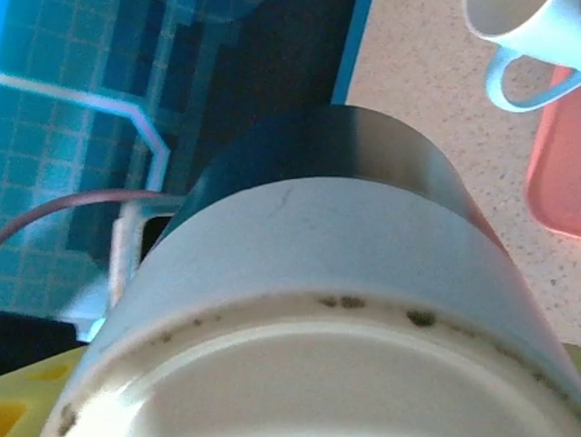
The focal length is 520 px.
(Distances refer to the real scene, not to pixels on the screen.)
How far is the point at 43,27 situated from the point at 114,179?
0.192 meters

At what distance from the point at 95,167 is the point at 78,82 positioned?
103 mm

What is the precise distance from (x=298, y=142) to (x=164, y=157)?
0.603m

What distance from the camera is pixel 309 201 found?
0.245 ft

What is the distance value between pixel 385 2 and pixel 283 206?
62.5cm

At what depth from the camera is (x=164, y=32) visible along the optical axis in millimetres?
641

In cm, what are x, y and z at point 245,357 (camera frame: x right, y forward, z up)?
(-0.5, 5.7, -1.5)

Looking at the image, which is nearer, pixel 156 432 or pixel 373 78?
pixel 156 432

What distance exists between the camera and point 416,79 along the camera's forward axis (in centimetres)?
54.3

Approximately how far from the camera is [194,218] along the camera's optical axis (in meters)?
0.083

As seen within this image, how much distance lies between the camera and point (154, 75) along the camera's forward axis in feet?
2.126

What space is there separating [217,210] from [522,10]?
0.294 metres

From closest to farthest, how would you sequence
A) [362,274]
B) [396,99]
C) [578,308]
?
[362,274] < [578,308] < [396,99]

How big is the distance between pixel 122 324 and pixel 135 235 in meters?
0.166

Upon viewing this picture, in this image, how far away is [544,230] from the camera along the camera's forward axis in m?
0.366

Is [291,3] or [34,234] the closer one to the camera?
[34,234]

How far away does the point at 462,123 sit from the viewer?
0.463m

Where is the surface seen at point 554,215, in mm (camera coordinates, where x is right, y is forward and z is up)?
(185, 356, 2)

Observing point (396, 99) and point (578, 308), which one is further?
point (396, 99)

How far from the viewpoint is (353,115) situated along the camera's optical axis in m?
0.113

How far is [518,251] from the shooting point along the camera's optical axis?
0.384m

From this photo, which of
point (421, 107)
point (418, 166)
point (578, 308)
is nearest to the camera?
point (418, 166)

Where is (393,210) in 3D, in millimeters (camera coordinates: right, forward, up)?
(15, 73, 1)
